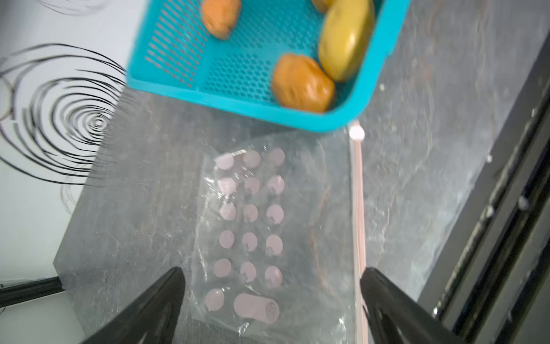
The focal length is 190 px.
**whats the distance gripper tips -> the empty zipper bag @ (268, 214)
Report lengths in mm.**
About 175 millimeters from the empty zipper bag @ (268, 214).

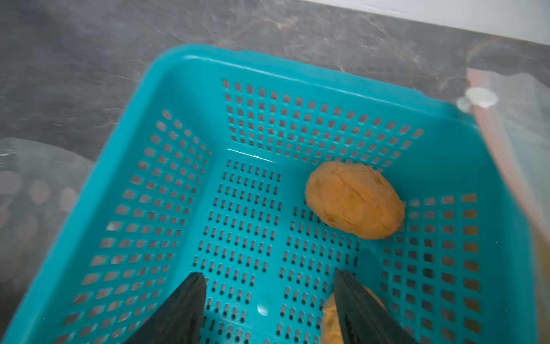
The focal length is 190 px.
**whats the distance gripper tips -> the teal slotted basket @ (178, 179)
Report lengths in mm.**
About 130 millimeters from the teal slotted basket @ (178, 179).

